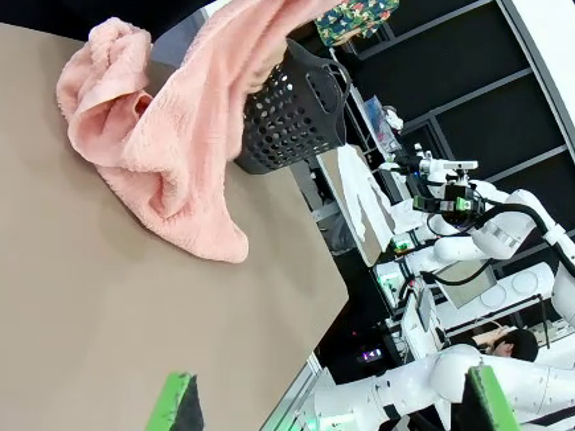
**Question:** Camera distance of the spot at (38, 58)?
**Answer:** Around 0.5 metres.

**Question:** Camera distance of the spot at (280, 365)?
**Answer:** Around 0.7 metres.

**Question:** Camera distance of the spot at (282, 247)?
**Answer:** Around 1.0 metres.

